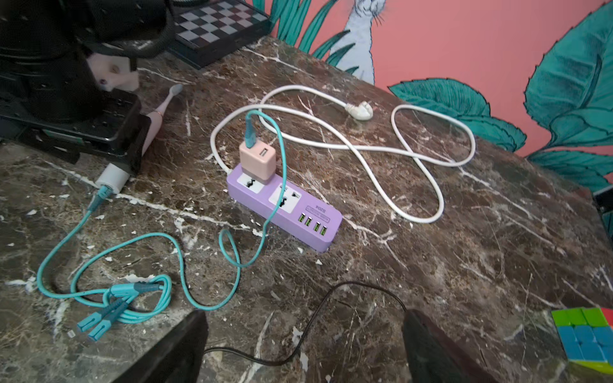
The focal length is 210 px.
forward distance from the fingertips along the gripper's pointing direction to the purple power strip @ (305,217):
173mm
approach-axis distance from the gripper tips to the plug @ (258,157):
181mm
the plug @ (258,157) side relative to gripper (left/right):
left
